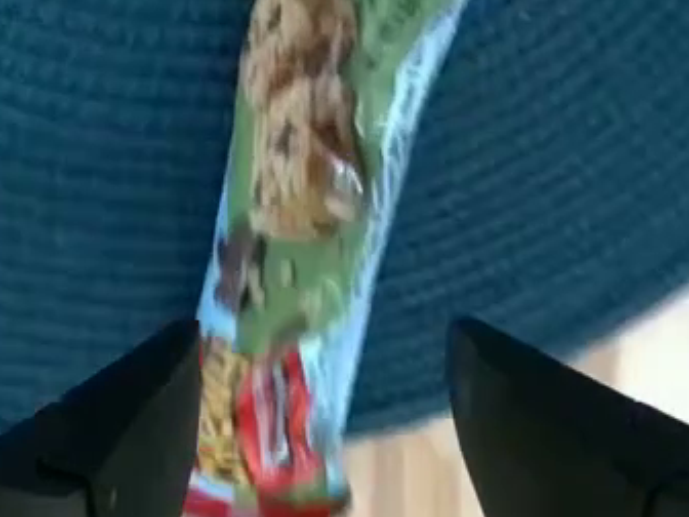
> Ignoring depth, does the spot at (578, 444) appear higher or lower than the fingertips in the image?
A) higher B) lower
B
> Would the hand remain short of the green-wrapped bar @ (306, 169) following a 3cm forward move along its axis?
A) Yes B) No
B
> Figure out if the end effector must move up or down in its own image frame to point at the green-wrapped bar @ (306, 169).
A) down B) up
B
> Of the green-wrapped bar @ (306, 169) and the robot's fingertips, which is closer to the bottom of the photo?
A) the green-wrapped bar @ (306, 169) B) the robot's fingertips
B
